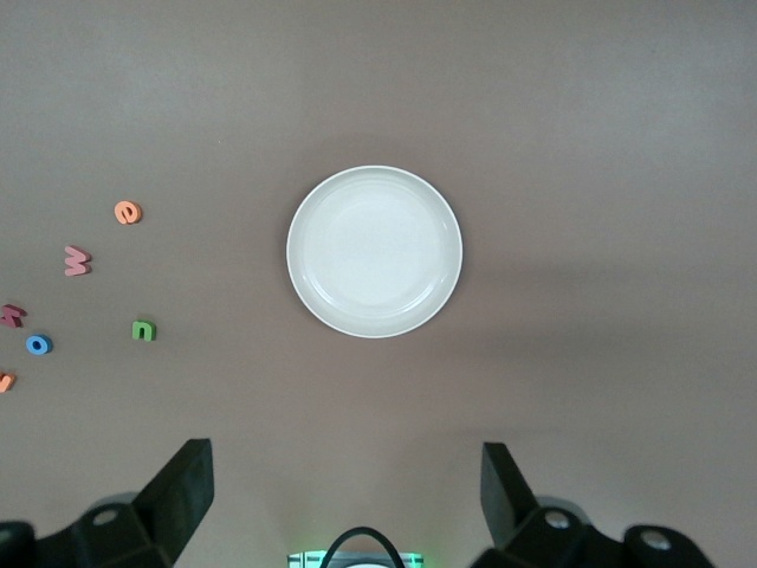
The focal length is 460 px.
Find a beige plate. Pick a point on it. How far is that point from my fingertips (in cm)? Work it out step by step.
Where the fingertips would meet: pixel (351, 452), depth ~ 16.4 cm
Beige plate: pixel (375, 251), depth ~ 53.7 cm
Ahead = object depth - fingertip depth = 53.7 - 16.4 = 37.3 cm
Right of the fingertips ~ 0.4 cm
Down from the fingertips ~ -10.0 cm
Total distance = sqrt(ahead**2 + right**2 + down**2) = sqrt(37.3**2 + 0.4**2 + (-10.0)**2) = 38.6 cm
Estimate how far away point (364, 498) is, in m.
0.636
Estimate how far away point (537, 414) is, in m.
0.603
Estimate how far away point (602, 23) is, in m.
0.481
